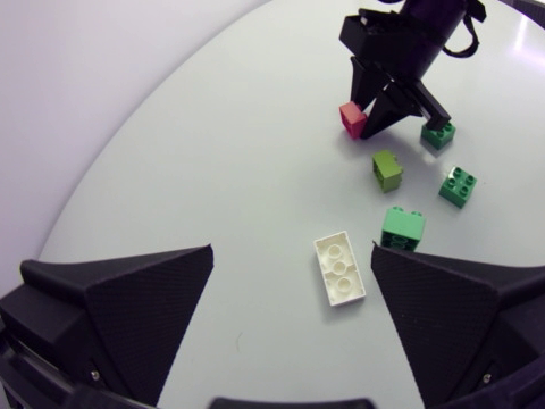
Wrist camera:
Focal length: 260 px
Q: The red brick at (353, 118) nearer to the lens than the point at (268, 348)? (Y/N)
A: N.
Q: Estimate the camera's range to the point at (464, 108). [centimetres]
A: 25.9 cm.
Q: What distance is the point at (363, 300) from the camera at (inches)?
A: 8.5 in.
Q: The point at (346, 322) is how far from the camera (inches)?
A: 8.4 in.
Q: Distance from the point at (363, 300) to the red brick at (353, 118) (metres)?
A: 0.194 m.
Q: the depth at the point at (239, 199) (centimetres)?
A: 31.5 cm.
